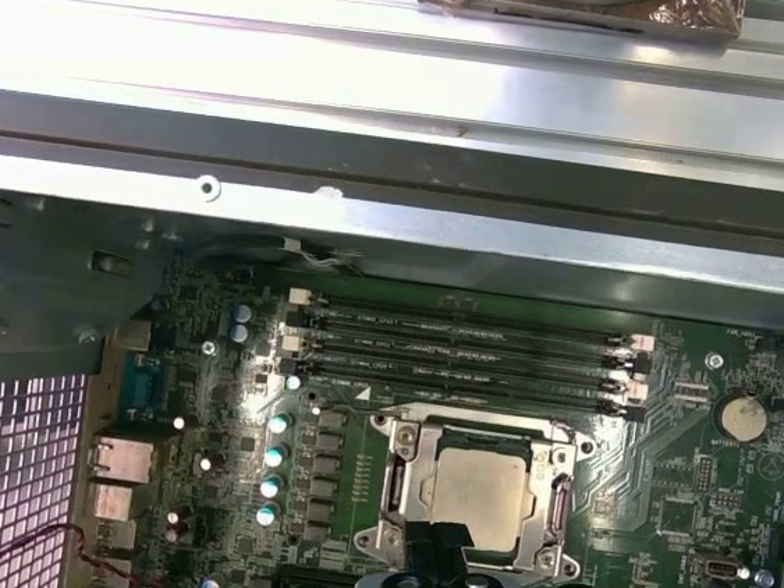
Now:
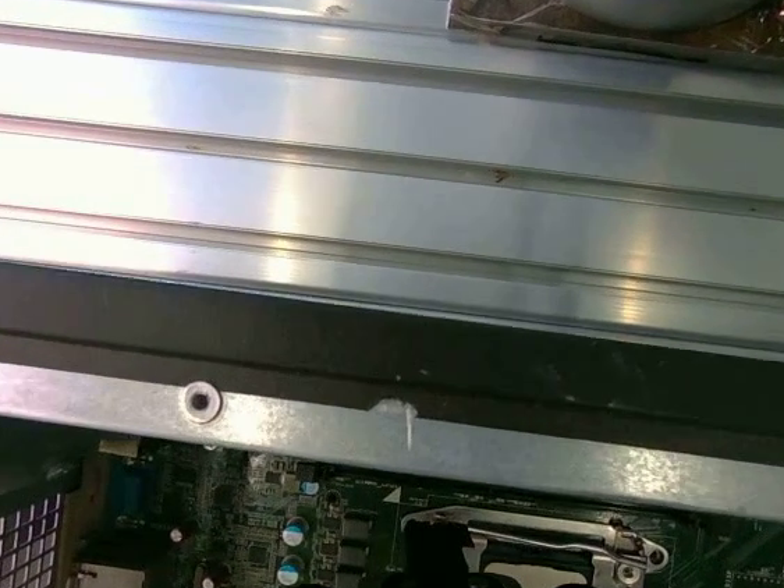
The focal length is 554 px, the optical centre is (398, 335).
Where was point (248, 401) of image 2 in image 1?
[238, 188]
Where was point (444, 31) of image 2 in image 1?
[415, 4]
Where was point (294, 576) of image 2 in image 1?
[278, 459]
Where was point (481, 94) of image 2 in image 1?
[445, 58]
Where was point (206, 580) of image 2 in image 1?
[204, 460]
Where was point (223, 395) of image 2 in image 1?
[222, 184]
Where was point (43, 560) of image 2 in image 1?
[71, 427]
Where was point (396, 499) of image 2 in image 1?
[366, 397]
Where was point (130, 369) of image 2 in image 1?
[162, 168]
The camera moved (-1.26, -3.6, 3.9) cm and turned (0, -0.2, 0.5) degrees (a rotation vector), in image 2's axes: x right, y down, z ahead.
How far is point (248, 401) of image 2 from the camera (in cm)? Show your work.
In image 1: (238, 188)
Lens distortion: small
With the camera's turn undone = (238, 188) rotated by (0, 0.2, -0.5) degrees = (239, 190)
Parallax in y = 190 - 401 = -211 px
Pixels from centre = 190 - 335 = -145 px
Depth = (focal length · move down - pixels from centre · move ahead) / parallax = (554 · (-3.6) - (-145) · 3.9) / (-211) = (-1994.4 - (-565.5)) / (-211) = -1428.9 / (-211) = 6.8 cm
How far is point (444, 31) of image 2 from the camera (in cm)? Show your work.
In image 1: (415, 4)
Lens distortion: small
With the camera's turn undone = (415, 4) rotated by (0, 0.2, -0.5) degrees = (414, 4)
Parallax in x = 414 - 444 = -30 px
Pixels from centre = 414 - 398 = 16 px
Depth = (focal length · move right - pixels from centre · move ahead) / parallax = (554 · (-1.26) - 16 · 3.9) / (-30) = (-698.04 - 62.4) / (-30) = -760.44 / (-30) = 25.3 cm
